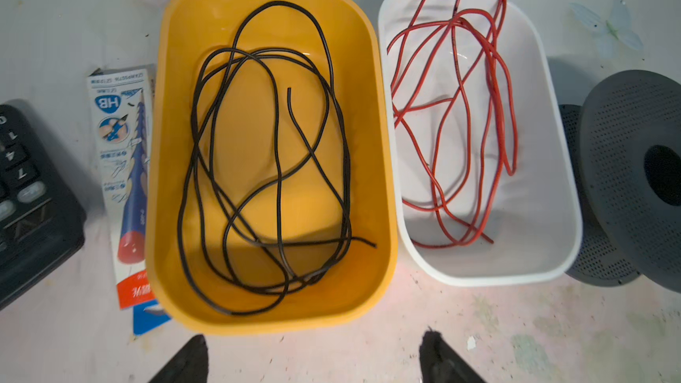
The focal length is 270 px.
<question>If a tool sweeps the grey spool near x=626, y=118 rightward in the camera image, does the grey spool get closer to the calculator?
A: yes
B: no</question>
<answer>B</answer>
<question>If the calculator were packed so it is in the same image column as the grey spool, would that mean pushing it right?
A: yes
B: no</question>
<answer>A</answer>
